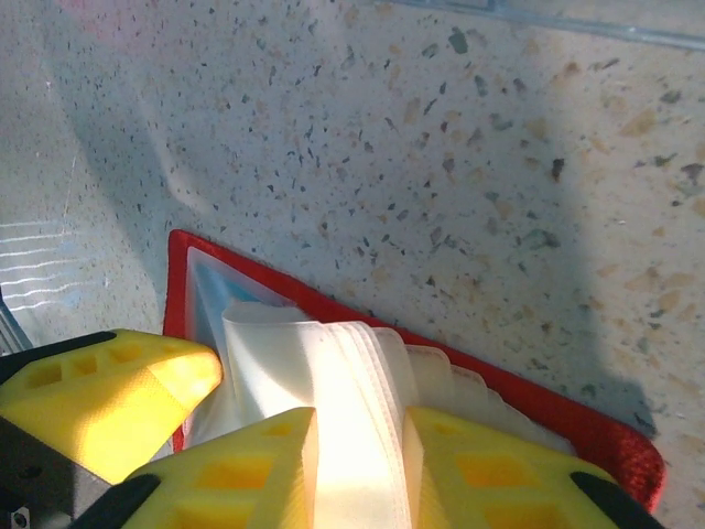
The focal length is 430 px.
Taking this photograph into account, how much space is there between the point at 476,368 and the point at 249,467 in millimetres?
46

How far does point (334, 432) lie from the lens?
10.4 cm

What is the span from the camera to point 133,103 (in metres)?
0.172

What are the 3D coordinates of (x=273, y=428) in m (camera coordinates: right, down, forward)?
(-0.015, 0.030, 0.080)

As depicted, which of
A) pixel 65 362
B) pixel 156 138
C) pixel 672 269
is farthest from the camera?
pixel 156 138

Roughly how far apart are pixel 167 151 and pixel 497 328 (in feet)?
0.442

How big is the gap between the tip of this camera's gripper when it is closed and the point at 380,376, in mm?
12

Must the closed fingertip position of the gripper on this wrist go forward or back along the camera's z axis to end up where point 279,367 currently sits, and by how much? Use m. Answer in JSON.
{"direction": "forward", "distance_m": 0.018}

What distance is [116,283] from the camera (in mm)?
221

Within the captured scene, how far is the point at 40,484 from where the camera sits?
13.2 centimetres

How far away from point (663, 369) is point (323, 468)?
0.078m

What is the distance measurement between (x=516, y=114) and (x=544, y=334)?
39 millimetres

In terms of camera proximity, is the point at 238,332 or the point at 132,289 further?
the point at 132,289

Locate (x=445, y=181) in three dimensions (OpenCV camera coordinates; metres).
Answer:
(0.018, -0.017, 0.084)

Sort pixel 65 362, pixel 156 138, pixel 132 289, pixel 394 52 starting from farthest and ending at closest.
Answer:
pixel 132 289 → pixel 156 138 → pixel 65 362 → pixel 394 52

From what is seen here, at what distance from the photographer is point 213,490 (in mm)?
60

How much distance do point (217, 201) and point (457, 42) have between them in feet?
0.303

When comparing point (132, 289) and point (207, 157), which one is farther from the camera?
point (132, 289)

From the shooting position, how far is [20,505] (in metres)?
0.132

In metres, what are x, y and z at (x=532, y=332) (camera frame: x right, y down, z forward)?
(0.032, 0.011, 0.078)

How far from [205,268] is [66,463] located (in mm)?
74

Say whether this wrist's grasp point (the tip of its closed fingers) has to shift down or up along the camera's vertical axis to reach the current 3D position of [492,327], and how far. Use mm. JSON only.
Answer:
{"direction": "up", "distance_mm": 23}

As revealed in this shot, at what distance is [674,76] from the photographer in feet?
0.191

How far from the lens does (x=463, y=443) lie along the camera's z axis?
73mm

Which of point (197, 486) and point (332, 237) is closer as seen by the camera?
point (197, 486)

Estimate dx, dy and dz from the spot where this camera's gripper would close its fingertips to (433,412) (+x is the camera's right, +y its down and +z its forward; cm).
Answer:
(1.4, -0.6, -0.8)

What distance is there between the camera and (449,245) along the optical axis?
8.6 cm
